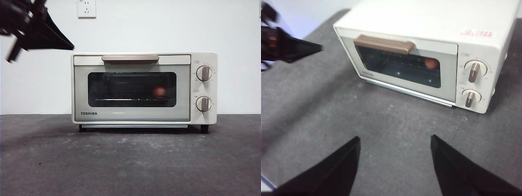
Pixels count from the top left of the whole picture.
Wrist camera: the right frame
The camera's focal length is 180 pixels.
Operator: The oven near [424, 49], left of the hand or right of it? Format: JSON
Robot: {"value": "right"}
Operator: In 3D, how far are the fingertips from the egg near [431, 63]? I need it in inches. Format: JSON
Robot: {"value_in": 11.3}
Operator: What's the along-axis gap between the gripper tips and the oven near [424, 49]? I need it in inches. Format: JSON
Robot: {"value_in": 9.7}
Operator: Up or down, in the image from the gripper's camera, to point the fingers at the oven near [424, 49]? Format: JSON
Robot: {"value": "up"}
